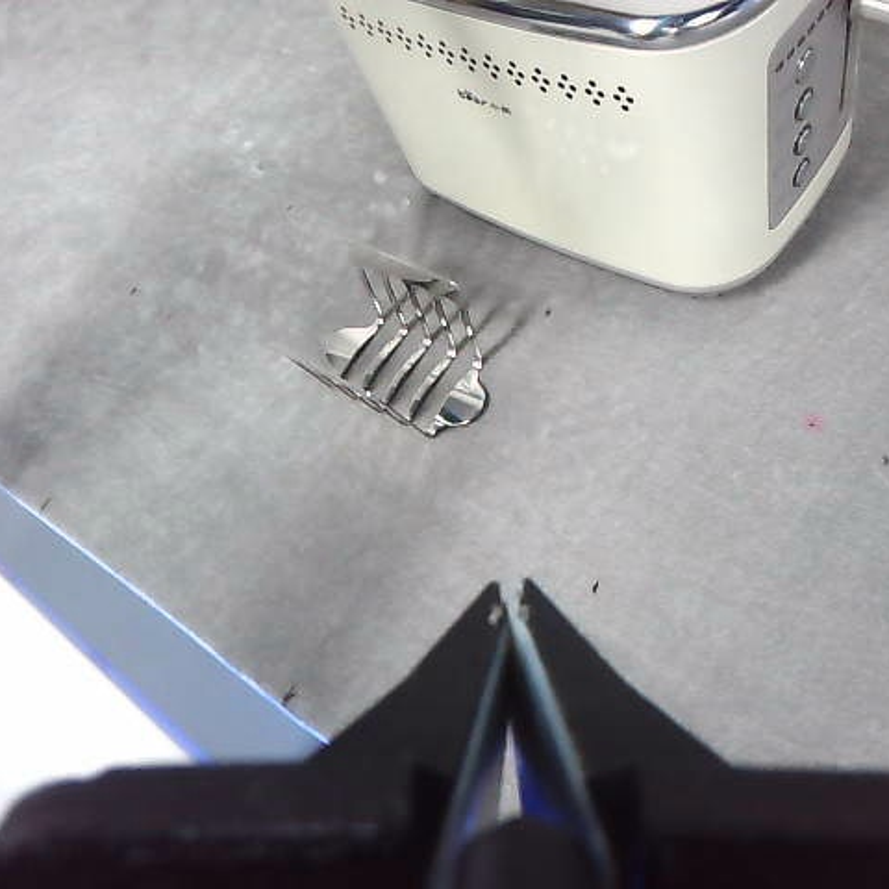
**Question:** Are my finger tips less than 70 centimetres off from the toaster?
**Answer:** Yes

